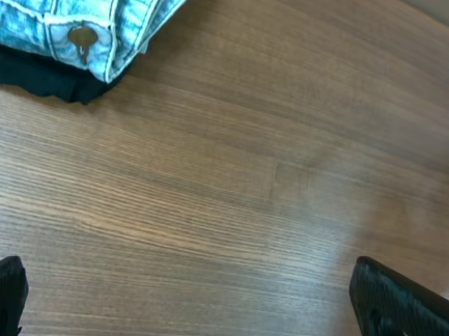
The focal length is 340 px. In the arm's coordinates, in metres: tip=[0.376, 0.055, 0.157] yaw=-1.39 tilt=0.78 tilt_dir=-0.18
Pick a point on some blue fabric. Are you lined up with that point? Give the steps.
Blue fabric: pixel (21, 6)
Spot straight below the gripper: (112, 255)
Gap right in the image ~ -0.071 m
Gap up in the image ~ 0.138 m
Image right, in the arm's axes = (cos(yaw), sin(yaw)) = (cos(-1.39), sin(-1.39)) = (0.180, -0.984)
Image up, in the arm's axes = (-sin(yaw), cos(yaw)) = (0.984, 0.180)
Move = gap right * image right + gap up * image up = -0.071 * (0.180, -0.984) + 0.138 * (0.984, 0.180) = (0.123, 0.095) m
Goal = tip + move = (0.376, 0.055) + (0.123, 0.095) = (0.499, 0.150) m
Length of the move = sqrt(0.123**2 + 0.095**2) = 0.155 m
Lined up (within 0.02 m)? 0.155 >= 0.02, so no
